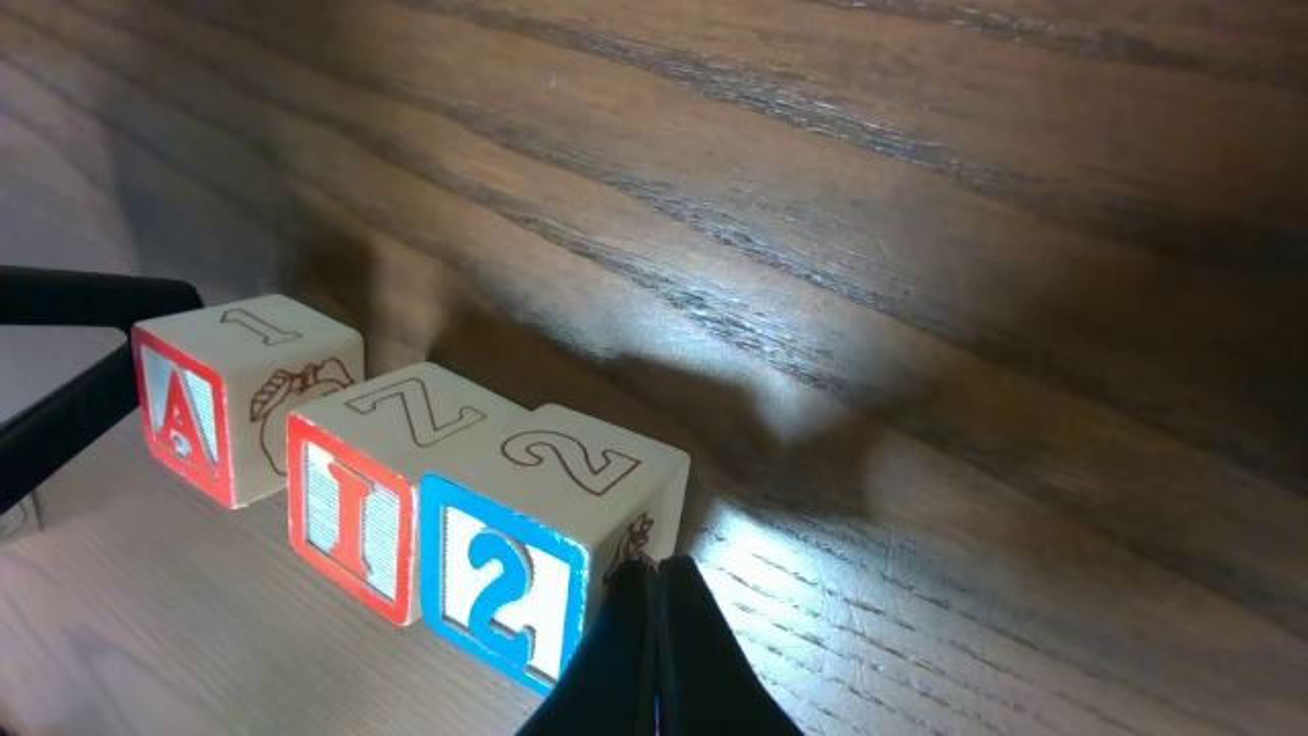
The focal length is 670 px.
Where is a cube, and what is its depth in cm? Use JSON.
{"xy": [552, 503], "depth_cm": 9.1}
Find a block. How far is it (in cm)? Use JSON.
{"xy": [238, 360], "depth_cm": 11.9}
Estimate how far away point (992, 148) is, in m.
0.076
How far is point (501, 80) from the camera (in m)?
0.105
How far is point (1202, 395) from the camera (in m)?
0.073
